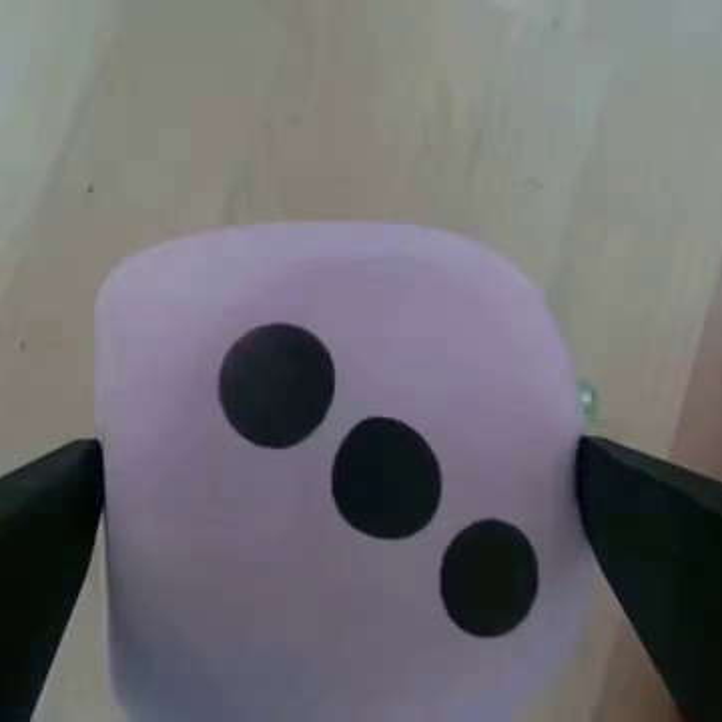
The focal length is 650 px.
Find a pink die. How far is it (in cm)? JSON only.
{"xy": [351, 562], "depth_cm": 10.1}
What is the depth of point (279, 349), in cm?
10.5
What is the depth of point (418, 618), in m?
0.101
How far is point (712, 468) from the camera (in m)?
0.169
